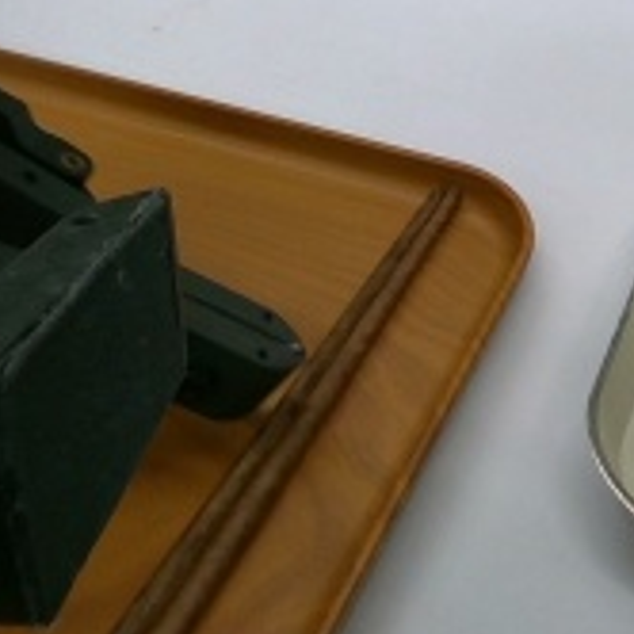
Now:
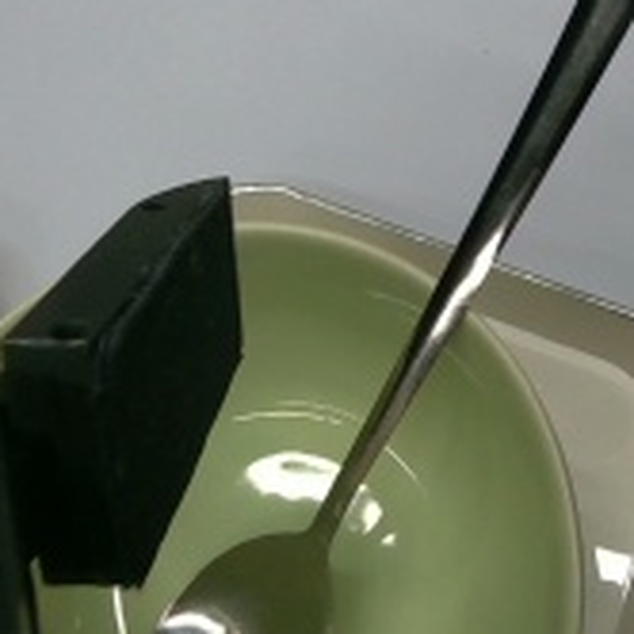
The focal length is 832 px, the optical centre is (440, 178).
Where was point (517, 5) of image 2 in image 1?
out of view
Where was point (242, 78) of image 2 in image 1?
out of view
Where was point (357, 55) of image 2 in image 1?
out of view
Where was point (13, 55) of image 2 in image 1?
[463, 78]
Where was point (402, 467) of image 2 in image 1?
out of view
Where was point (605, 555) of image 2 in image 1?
out of view
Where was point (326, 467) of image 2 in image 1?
out of view
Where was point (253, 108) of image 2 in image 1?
out of view
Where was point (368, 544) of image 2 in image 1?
out of view
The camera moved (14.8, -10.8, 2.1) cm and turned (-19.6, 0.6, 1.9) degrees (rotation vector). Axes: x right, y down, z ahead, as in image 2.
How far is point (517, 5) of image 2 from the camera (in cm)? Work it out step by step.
Match in image 1: out of view, so can't triangulate
Depth: about 28.0 cm
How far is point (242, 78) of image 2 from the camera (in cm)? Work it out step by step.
Match in image 1: out of view, so can't triangulate
Depth: about 27.0 cm
